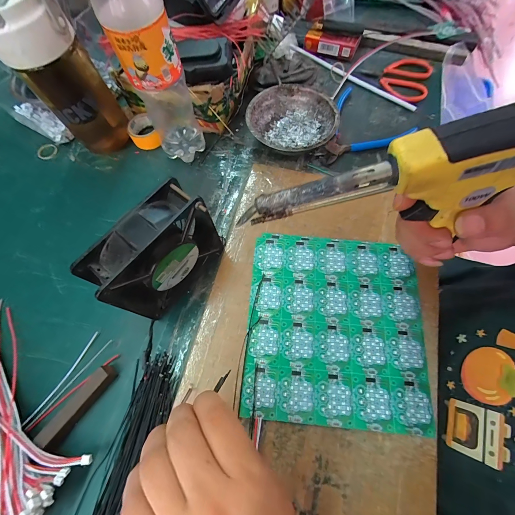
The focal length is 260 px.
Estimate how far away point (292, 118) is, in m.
0.36
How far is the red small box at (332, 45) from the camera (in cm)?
45.0
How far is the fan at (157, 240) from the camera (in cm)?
27.5
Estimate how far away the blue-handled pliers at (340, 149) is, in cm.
39.1
